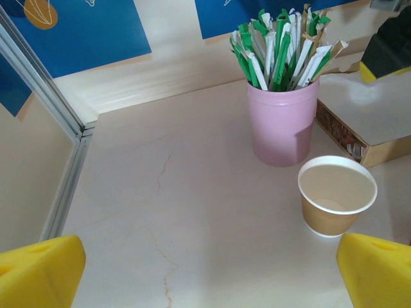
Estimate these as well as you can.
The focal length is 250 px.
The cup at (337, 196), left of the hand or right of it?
right
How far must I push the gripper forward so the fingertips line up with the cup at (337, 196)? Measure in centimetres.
24.1
